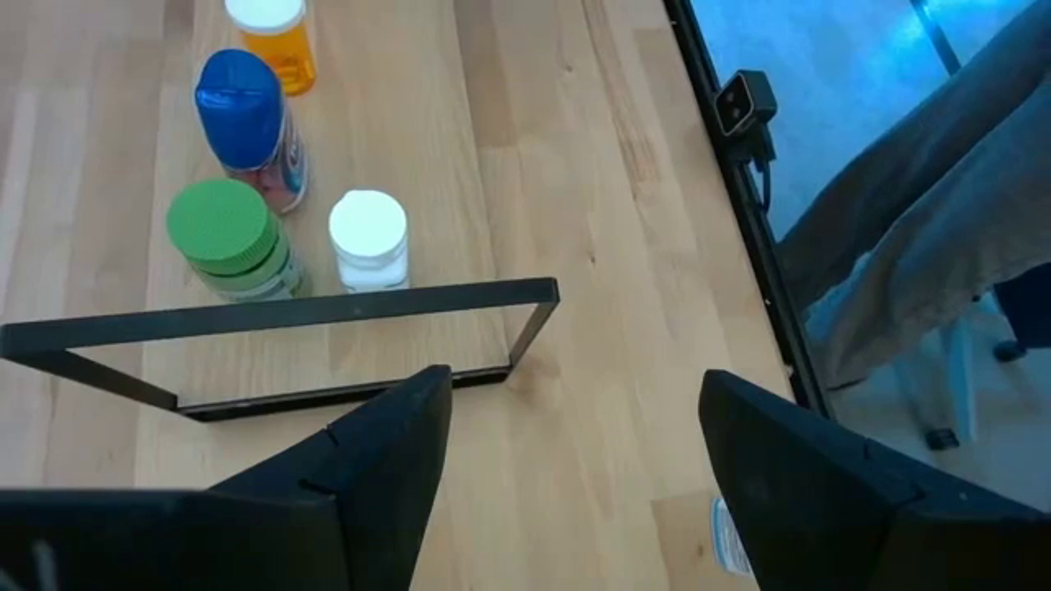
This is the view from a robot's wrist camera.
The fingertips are 0.279 m off the work surface.
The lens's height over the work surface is 0.384 m.
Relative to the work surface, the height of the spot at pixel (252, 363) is 0.044 m.
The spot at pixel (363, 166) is 0.042 m above the work surface.
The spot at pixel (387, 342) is 0.044 m above the work surface.
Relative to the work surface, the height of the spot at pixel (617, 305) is 0.000 m.
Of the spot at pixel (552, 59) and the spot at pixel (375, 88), the spot at pixel (375, 88) is higher.
